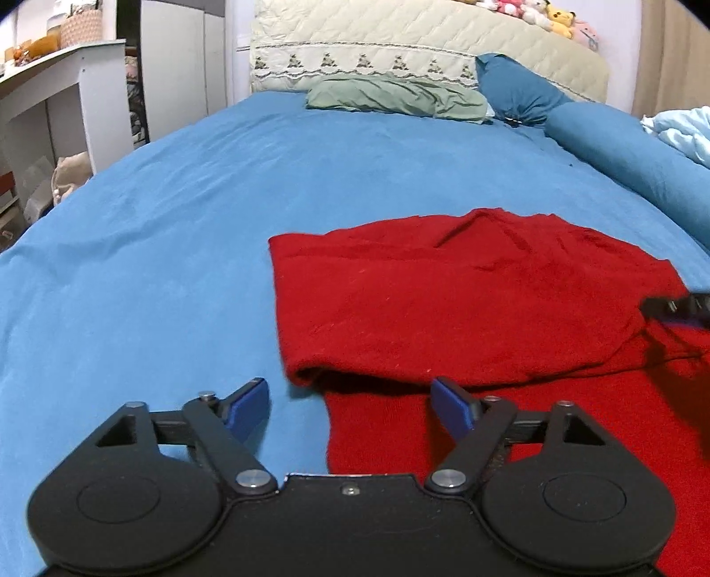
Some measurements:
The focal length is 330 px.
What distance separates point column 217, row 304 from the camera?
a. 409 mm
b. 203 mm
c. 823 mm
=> b
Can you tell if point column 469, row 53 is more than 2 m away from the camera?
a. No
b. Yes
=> a
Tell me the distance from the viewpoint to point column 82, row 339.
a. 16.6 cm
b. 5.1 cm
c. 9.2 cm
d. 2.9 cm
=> a
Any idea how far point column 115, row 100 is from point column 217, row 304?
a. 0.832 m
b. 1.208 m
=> a
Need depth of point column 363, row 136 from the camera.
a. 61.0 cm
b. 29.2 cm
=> a
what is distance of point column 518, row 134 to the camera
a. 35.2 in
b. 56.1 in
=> a
